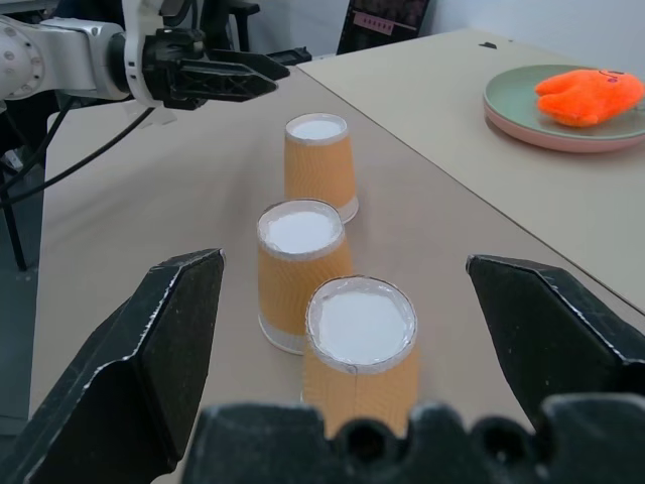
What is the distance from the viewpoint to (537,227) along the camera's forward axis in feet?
1.153

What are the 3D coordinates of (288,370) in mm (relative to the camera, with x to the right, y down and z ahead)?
(-18, 84, 253)

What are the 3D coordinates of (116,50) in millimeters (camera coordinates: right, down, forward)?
(-163, -151, 321)

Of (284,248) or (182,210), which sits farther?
(182,210)

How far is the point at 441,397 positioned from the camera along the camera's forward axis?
0.236 m

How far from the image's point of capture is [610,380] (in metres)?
0.059

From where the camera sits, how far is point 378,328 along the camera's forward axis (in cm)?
18.0

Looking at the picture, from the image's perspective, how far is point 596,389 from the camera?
0.061 meters

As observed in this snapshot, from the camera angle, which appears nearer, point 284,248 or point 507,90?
point 284,248

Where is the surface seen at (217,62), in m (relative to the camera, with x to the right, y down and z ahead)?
(-0.080, -0.140, 0.317)

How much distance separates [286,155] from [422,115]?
274 millimetres

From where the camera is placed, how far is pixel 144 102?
0.335m

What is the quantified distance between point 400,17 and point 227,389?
3.187 ft

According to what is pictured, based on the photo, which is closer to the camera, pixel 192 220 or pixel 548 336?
pixel 548 336

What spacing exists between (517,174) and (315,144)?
0.759 ft

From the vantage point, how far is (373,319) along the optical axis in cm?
18.4

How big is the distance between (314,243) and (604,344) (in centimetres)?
17.2

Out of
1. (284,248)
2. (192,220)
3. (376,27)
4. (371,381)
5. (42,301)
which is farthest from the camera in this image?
(376,27)

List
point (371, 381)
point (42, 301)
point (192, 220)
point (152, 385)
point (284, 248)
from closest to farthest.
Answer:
point (152, 385)
point (371, 381)
point (284, 248)
point (42, 301)
point (192, 220)

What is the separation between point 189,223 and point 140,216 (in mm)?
53

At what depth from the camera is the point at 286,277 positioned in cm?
23.0

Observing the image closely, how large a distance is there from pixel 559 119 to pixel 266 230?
1.280ft

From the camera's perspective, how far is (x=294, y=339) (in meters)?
0.256
